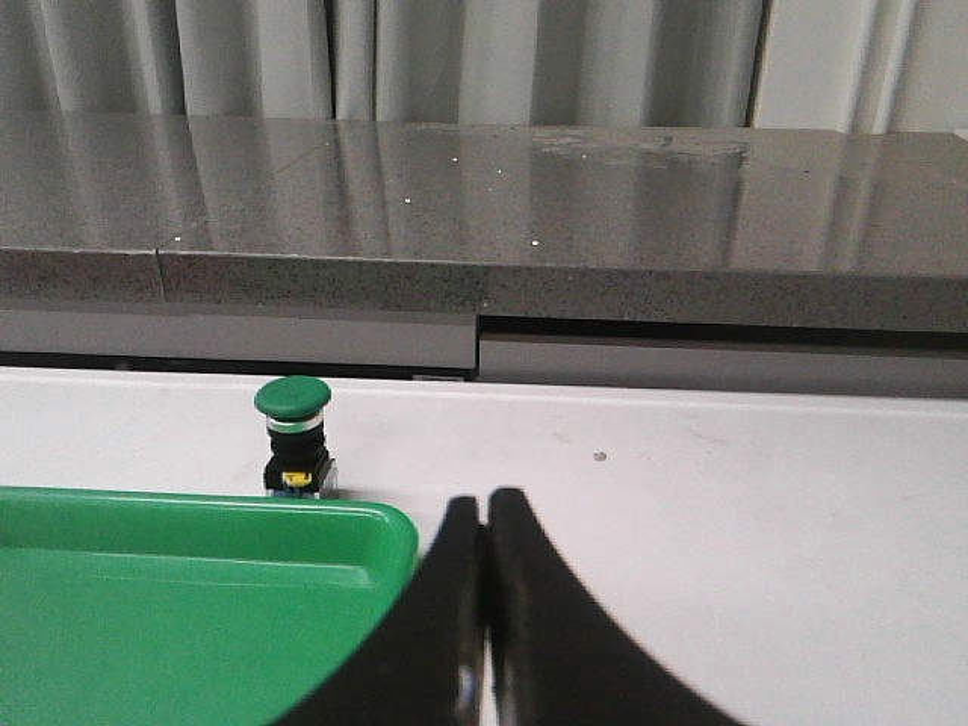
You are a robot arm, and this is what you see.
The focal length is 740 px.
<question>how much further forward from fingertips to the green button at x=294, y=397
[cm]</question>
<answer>24.9cm</answer>
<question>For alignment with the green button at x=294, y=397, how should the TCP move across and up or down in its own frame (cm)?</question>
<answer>10.0cm left, then 8.8cm down</answer>
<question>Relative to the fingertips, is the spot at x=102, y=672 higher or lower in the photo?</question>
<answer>lower</answer>
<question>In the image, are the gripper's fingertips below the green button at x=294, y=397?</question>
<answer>yes</answer>
